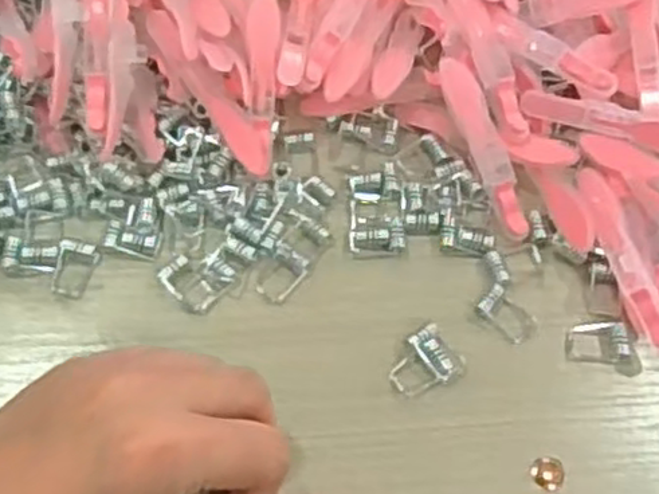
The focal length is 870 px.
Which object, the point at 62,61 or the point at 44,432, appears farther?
the point at 62,61

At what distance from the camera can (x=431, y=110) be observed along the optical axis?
1.256ft

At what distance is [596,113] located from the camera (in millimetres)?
359

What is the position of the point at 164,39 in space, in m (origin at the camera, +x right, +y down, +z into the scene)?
(-0.068, -0.086, 0.360)

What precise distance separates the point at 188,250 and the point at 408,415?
0.355ft

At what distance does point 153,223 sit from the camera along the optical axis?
349 millimetres

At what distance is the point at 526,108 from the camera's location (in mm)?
366

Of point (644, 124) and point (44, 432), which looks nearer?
point (44, 432)

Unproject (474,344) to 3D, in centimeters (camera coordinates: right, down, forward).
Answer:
(5.6, 3.8, 34.1)

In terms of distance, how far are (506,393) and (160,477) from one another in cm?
14.7

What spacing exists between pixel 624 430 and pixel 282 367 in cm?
13.1

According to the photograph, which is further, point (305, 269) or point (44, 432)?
point (305, 269)

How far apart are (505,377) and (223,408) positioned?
11.9 cm

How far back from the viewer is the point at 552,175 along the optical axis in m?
0.361

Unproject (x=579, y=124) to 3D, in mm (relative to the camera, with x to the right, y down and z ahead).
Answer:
(103, -51, 361)

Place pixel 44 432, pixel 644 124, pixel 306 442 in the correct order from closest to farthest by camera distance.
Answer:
pixel 44 432 < pixel 306 442 < pixel 644 124

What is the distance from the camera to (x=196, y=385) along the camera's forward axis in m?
0.271

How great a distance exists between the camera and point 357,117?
14.96 inches

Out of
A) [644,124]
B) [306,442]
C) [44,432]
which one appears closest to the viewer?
[44,432]

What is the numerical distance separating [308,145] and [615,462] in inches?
6.94

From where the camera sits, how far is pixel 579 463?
12.73 inches

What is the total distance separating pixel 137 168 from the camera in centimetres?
35.9
